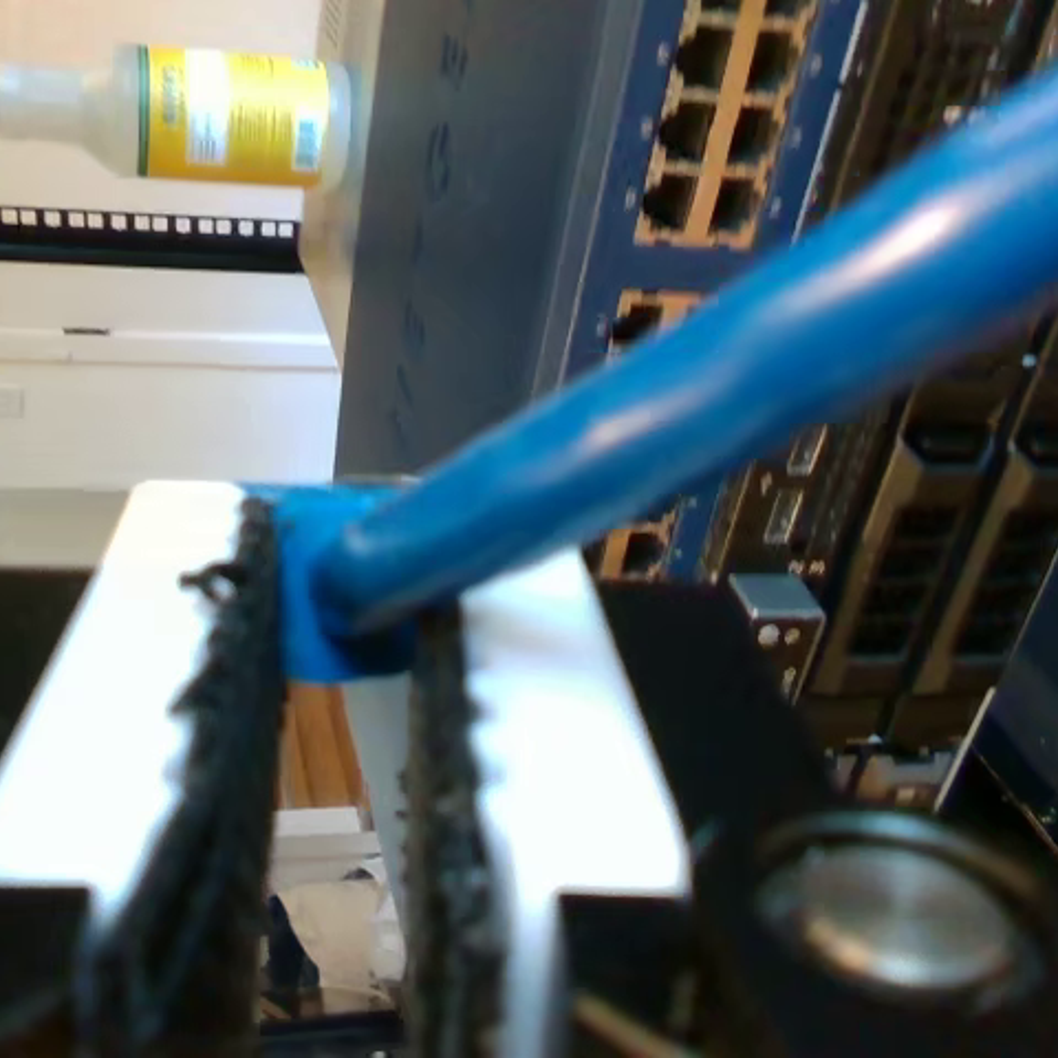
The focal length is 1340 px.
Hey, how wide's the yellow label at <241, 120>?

6.6 centimeters

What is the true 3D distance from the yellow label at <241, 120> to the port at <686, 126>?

51.0 centimeters

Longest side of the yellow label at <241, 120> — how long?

10.0 centimeters

